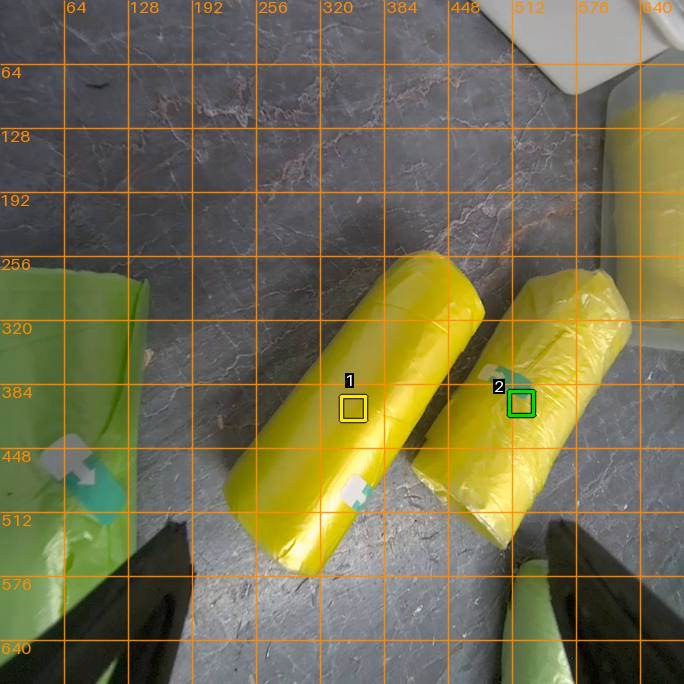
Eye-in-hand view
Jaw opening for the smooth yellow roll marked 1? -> ~1.9 inches
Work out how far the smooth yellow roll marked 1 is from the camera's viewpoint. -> ~5.9 inches
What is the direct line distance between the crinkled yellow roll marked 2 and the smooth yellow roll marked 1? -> ~3.4 inches
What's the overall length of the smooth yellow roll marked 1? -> ~5.0 inches
